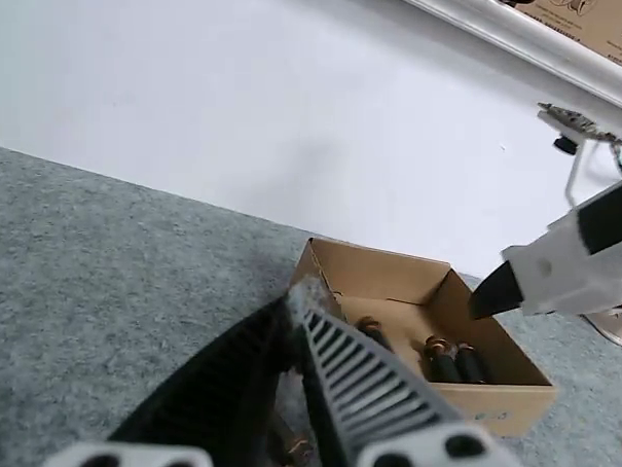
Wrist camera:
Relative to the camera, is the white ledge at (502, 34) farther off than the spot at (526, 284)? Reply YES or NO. YES
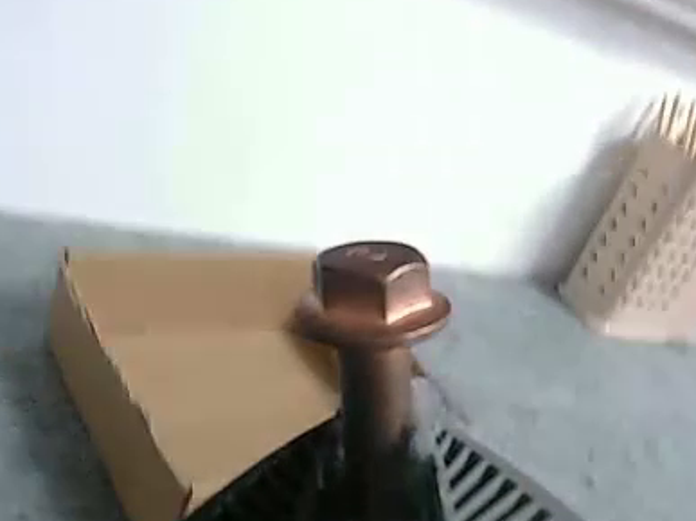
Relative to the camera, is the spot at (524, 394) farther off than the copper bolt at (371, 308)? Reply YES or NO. YES
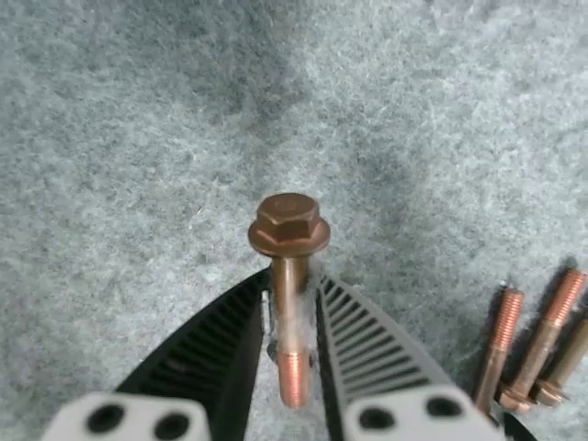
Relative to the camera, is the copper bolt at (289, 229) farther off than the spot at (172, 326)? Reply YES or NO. NO
